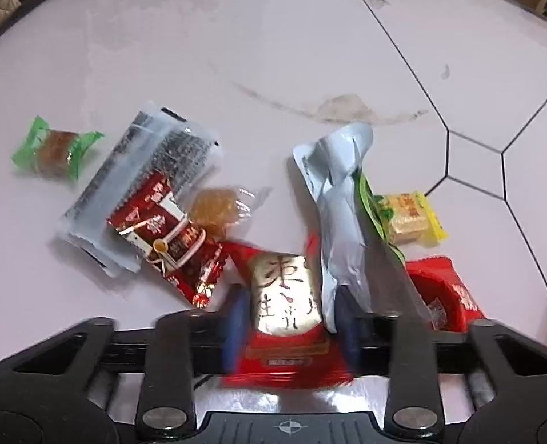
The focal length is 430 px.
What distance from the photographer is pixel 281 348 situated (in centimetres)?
13.2

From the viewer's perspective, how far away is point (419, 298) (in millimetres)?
147

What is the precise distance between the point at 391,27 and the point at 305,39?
9.4cm

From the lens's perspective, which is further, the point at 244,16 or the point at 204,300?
the point at 244,16

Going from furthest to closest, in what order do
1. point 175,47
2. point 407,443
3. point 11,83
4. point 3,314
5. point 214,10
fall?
point 214,10
point 175,47
point 11,83
point 3,314
point 407,443

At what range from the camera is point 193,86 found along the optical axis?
0.843 feet

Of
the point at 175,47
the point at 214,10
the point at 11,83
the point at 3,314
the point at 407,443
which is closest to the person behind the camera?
the point at 407,443

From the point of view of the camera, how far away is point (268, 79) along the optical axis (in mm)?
271

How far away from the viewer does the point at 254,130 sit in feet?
0.801

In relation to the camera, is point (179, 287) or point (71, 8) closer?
point (179, 287)

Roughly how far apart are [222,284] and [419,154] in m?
0.150

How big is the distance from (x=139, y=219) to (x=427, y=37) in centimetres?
31.0

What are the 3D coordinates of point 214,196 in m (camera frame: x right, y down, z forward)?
(-0.027, -0.011, 0.193)

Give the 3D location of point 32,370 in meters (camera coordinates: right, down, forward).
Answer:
(-0.046, 0.029, 0.070)

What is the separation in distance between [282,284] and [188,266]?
5.3 centimetres

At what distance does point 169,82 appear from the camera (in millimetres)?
256

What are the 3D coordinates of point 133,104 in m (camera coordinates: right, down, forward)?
(-0.085, -0.070, 0.241)

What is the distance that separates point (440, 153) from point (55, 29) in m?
0.296

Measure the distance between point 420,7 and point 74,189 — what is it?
1.215 feet

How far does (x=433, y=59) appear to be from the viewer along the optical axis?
1.059 ft

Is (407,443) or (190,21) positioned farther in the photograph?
(190,21)

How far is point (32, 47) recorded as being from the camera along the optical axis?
26.0cm

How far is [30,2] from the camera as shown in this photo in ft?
0.959
